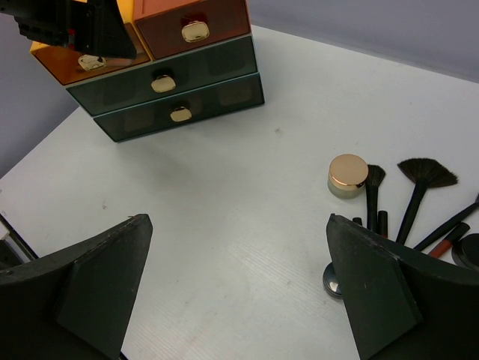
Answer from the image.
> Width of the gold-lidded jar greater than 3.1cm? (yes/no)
yes
